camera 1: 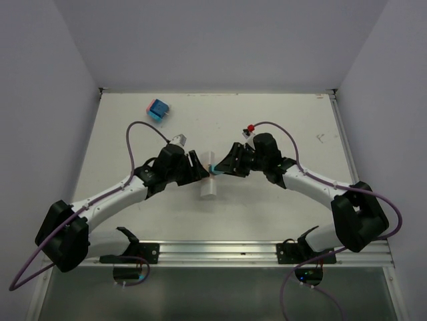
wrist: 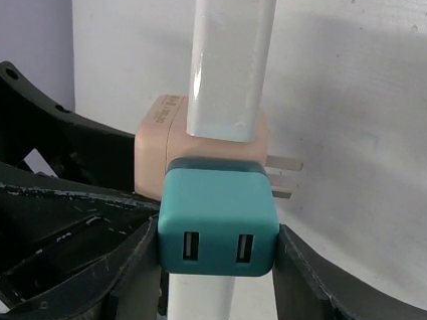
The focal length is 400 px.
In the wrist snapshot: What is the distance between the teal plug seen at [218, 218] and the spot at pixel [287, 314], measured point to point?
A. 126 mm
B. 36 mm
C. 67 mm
B.

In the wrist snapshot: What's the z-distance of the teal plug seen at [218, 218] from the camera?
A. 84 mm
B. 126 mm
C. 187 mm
B.

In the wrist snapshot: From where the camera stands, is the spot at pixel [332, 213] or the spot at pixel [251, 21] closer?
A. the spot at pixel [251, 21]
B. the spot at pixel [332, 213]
A.

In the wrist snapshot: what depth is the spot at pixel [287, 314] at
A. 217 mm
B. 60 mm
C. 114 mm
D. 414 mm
C.

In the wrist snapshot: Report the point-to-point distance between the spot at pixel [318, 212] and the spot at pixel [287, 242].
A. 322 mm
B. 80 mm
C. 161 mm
C.

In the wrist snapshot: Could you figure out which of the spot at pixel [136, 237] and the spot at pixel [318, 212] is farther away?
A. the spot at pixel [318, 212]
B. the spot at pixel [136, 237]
A.

